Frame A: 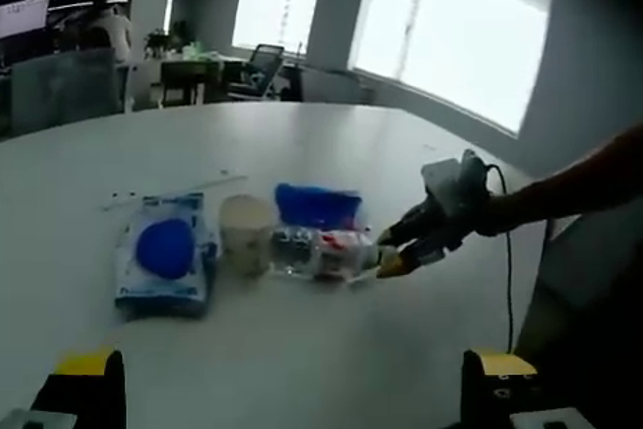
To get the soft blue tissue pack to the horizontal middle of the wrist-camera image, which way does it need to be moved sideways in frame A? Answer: right
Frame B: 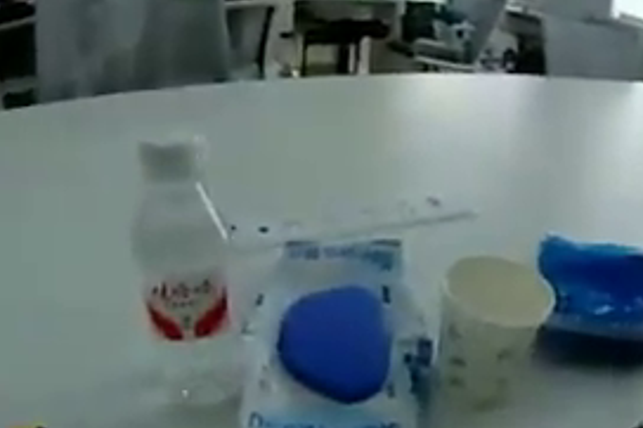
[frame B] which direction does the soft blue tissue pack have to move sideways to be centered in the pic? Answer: left
